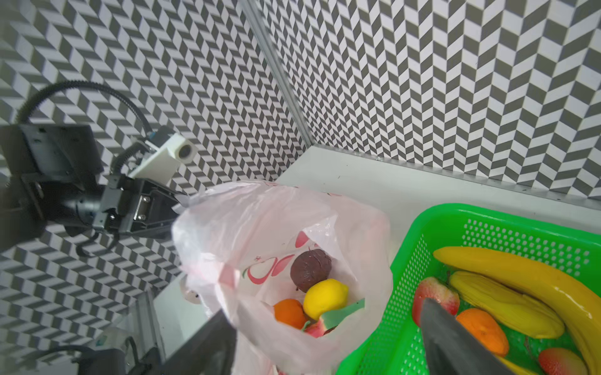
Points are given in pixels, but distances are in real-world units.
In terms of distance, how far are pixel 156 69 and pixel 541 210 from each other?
2.915 feet

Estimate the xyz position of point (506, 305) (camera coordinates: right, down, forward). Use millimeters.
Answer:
(244, 134, 274)

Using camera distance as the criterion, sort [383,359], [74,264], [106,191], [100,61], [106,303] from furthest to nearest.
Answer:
[106,303] → [74,264] → [100,61] → [383,359] → [106,191]

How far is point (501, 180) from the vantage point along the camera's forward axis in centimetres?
45.9

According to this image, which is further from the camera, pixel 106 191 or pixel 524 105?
pixel 524 105

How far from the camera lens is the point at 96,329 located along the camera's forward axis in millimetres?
593

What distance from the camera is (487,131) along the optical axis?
415mm

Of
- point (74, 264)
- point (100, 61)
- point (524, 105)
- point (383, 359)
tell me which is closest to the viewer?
point (383, 359)

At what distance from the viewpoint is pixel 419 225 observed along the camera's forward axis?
34.8 centimetres

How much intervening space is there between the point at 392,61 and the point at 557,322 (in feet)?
1.562

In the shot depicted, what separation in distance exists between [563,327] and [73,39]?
95.3 centimetres

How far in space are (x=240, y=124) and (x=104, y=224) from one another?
53.5 cm

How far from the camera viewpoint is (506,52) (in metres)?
0.326

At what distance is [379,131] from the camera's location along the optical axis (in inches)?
23.75

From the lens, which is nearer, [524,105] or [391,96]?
[524,105]

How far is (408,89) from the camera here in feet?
1.534

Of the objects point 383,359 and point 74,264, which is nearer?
point 383,359

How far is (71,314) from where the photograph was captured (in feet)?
1.803

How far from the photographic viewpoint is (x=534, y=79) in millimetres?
323

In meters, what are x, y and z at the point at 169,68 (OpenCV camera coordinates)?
(-0.389, -0.310, 0.548)

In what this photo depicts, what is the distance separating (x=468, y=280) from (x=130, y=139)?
0.773m

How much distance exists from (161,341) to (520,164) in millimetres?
872

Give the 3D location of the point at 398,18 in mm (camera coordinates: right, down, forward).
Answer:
(149, -310, 393)
